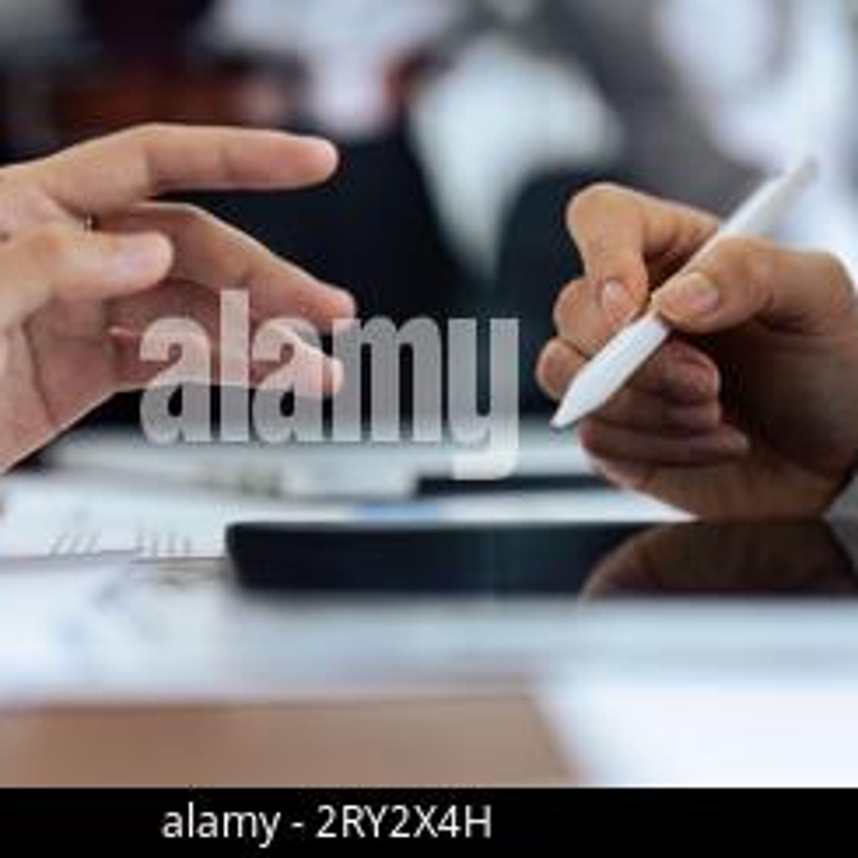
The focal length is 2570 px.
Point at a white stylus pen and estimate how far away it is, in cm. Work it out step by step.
Position in the image: (653, 323)
Opposite edges: (555, 425), (810, 159)
Size in pixels = sqrt((810 - 555)^2 + (425 - 159)^2) = 368 px
Real size: about 12.5 cm
Depth = focal length * real size / size in pixels = 2570 * 12.5 / 368 = 87.3 cm
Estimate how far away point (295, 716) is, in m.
0.651
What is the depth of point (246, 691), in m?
0.660
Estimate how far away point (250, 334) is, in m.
0.924
